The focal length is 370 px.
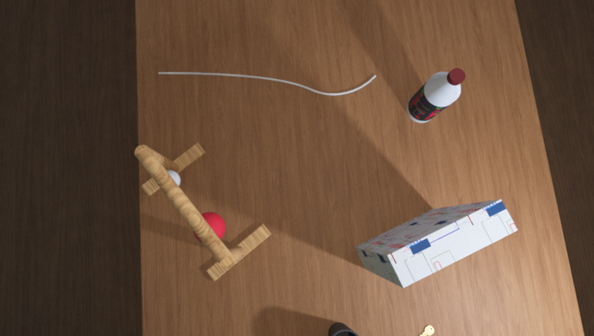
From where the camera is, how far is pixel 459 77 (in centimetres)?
69.0

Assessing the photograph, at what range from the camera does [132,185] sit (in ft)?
4.859

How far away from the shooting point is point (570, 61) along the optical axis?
162.4cm

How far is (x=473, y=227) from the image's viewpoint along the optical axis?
56.6 centimetres

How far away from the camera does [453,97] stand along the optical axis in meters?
0.734

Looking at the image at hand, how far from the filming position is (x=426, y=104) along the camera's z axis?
2.552ft

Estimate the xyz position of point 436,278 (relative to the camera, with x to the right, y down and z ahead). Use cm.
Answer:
(31.1, 24.7, 81.7)

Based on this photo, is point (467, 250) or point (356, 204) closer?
point (467, 250)

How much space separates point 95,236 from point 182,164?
2.817 ft

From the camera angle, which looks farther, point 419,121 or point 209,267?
point 419,121

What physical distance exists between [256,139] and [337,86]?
0.770 feet

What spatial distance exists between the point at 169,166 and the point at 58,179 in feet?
3.266

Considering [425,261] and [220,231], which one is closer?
[425,261]

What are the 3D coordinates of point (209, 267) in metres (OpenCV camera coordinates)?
(-0.194, 0.221, 0.808)

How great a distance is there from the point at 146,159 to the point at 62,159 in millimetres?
1099

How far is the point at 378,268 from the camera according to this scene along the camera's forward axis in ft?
2.182

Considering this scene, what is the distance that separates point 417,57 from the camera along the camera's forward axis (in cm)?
90.6
